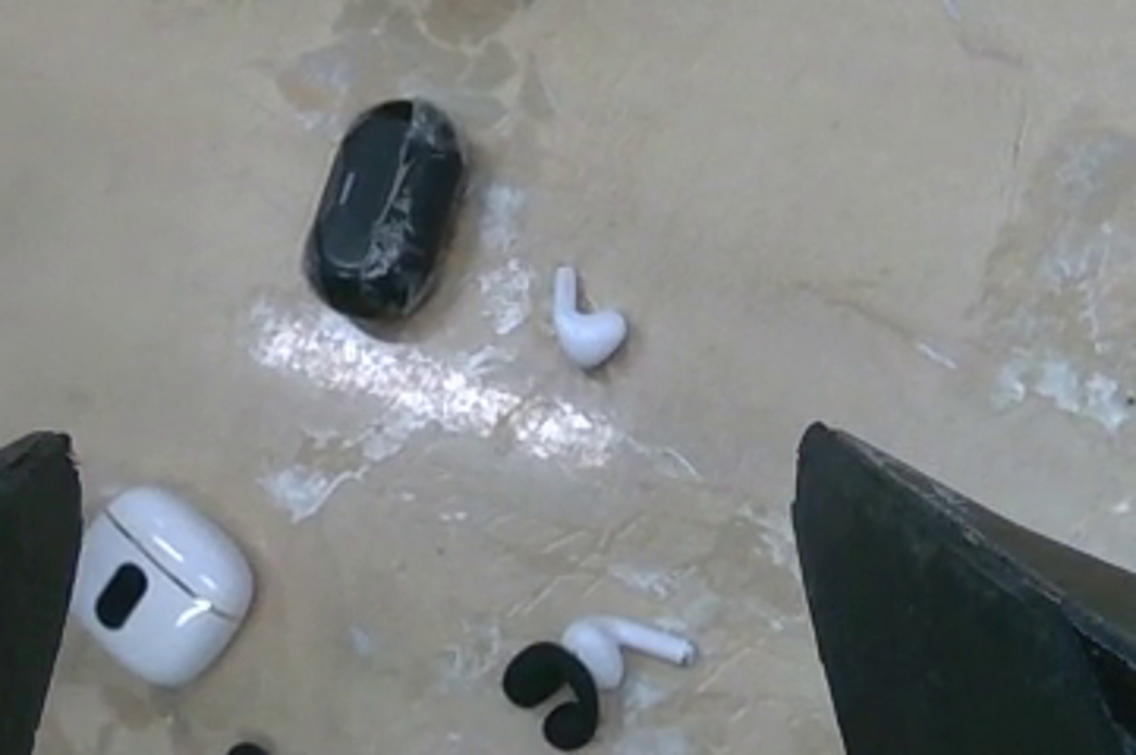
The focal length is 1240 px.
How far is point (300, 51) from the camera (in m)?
0.41
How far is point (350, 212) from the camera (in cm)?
35.2
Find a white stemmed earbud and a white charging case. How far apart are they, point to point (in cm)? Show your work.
White stemmed earbud: at (590, 335), depth ~ 32.9 cm
White charging case: at (162, 586), depth ~ 33.5 cm
Offset across the image ~ 13.4 cm
Depth offset = 33.5 - 32.9 = 0.6 cm
Straight-line distance = sqrt(offset across the image**2 + depth offset**2) = sqrt(13.4**2 + 0.6**2) = 13.4 cm
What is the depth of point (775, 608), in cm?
30.2
